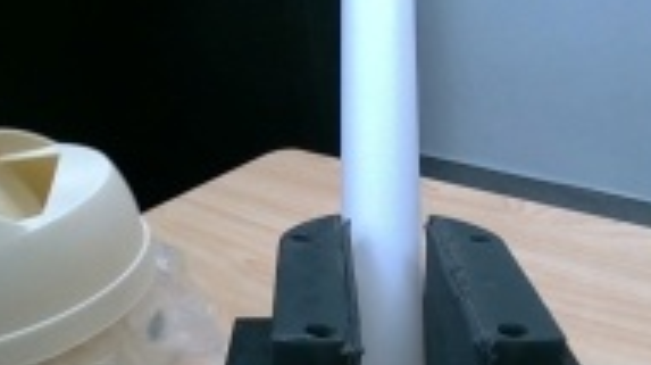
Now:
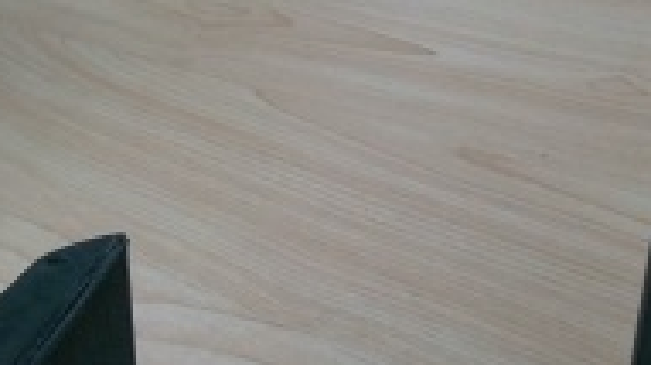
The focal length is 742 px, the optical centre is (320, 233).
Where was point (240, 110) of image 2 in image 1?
out of view
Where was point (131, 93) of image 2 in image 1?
out of view
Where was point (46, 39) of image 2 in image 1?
hidden
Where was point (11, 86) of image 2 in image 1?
out of view
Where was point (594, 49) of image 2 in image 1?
out of view
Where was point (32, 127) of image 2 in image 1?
out of view
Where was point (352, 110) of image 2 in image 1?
out of view
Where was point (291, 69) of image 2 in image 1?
out of view
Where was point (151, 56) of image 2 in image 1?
out of view
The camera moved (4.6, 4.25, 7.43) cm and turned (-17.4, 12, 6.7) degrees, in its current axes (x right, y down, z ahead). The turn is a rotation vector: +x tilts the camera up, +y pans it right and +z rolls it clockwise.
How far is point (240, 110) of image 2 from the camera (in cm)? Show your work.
Same point in image 1: out of view, so can't triangulate
Depth ≈ 29.5 cm
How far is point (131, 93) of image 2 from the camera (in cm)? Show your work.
Same point in image 1: out of view, so can't triangulate
Depth ≈ 31.4 cm
